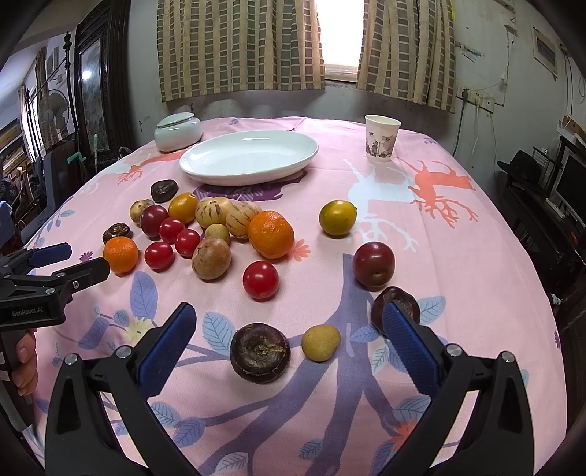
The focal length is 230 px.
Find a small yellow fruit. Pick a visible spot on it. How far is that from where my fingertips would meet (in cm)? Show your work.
Where the fingertips would meet: at (292, 301), depth: about 12.9 cm
Small yellow fruit: at (238, 219), depth: about 22.2 cm
Forward = object depth - fingertip depth = 22.2 - 12.9 = 9.3 cm
Right of the fingertips: about -5.3 cm
Down from the fingertips: about -5.7 cm
Distance = sqrt(forward^2 + right^2 + down^2) = sqrt(9.3^2 + (-5.3)^2 + (-5.7)^2) = 12.1 cm
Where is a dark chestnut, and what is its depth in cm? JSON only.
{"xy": [259, 348], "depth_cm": 13.6}
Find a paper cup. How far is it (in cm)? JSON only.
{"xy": [381, 129], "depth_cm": 35.6}
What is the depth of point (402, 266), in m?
0.206
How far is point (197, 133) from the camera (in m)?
0.522
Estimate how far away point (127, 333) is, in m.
0.150
